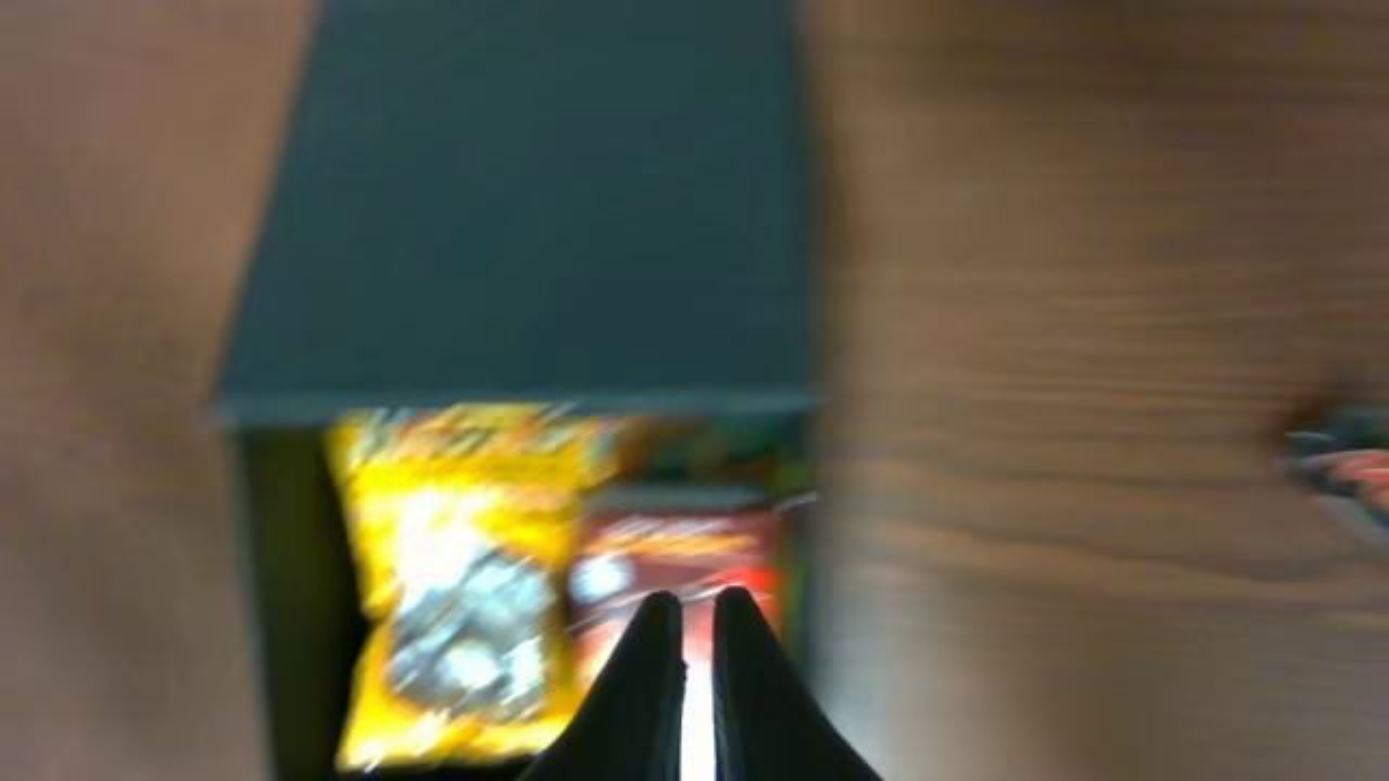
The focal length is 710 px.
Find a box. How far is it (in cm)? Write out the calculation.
Pixel: (532, 246)
Edge pixels: (215, 393), (814, 373)
Size in the image = √((814 - 215)² + (393 - 373)²) = 599 px
Actual size ≈ 19.8 cm
Distance from the camera = focal length · actual size / size in the image = 710 · 19.8 / 599 = 23.5 cm
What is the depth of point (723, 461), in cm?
25.3
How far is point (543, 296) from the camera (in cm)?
23.2
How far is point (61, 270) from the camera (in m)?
0.33
